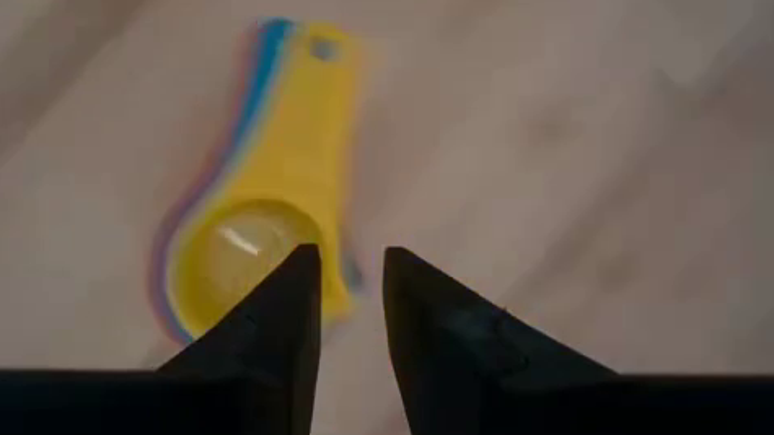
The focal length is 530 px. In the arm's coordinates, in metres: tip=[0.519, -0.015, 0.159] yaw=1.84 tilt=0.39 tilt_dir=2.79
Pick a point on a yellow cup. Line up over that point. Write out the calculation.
Yellow cup: pixel (261, 245)
Going straight down, the gripper lands at: (262, 213)
Offset right in the image ≈ -0.007 m
Offset up in the image ≈ -0.009 m
Image right, in the arm's axes = (cos(yaw), sin(yaw)) = (cos(1.84), sin(1.84)) = (-0.266, 0.964)
Image up, in the arm's axes = (-sin(yaw), cos(yaw)) = (-0.964, -0.266)
Move = offset right × image right + offset up × image up = -0.007 × (-0.266, 0.964) + (-0.009) × (-0.964, -0.266) = (0.011, -0.004) m
Goal = tip + move = (0.519, -0.015) + (0.011, -0.004) = (0.530, -0.019) m
Length of the move = √(0.011² + (-0.004)²) = 0.012 m
Lined up before the move (within 0.02 m)? 0.012 < 0.02, so yes
